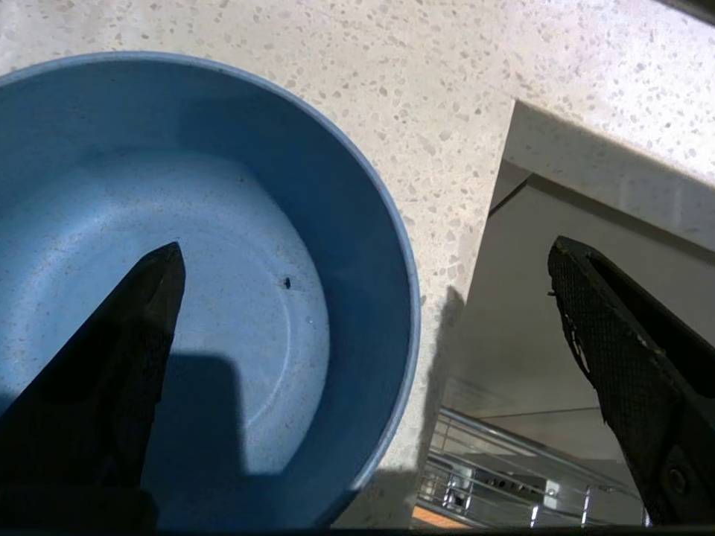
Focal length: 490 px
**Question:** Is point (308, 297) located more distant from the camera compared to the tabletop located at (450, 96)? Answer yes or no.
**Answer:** no

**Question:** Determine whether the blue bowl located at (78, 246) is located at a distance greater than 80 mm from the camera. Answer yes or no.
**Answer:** yes

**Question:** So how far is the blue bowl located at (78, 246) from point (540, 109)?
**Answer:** ~185 mm

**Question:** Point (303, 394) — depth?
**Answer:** ~151 mm

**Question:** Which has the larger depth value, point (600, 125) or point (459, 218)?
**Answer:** point (600, 125)

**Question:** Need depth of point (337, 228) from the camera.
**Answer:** ~149 mm

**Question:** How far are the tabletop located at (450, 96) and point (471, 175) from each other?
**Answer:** ~36 mm

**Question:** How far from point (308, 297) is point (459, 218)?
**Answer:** ~64 mm

